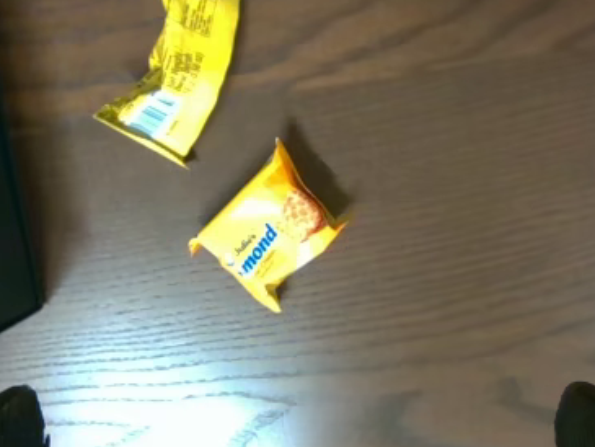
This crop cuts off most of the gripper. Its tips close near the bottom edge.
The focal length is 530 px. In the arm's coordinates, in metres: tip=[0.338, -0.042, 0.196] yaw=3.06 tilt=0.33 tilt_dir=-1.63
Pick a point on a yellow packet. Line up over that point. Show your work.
Yellow packet: pixel (273, 230)
Spot straight below the gripper: (296, 263)
Gap right in the image ~ -0.012 m
Gap up in the image ~ 0.018 m
Image right, in the arm's axes = (cos(yaw), sin(yaw)) = (cos(3.06), sin(3.06)) = (-0.997, 0.082)
Image up, in the arm's axes = (-sin(yaw), cos(yaw)) = (-0.082, -0.997)
Move = gap right * image right + gap up * image up = -0.012 * (-0.997, 0.082) + 0.018 * (-0.082, -0.997) = (0.010, -0.019) m
Goal = tip + move = (0.338, -0.042) + (0.010, -0.019) = (0.348, -0.061) m
Distance to move = sqrt(0.010**2 + (-0.019)**2) = 0.021 m
Lined up before moving (within 0.02 m)? 0.021 >= 0.02, so no
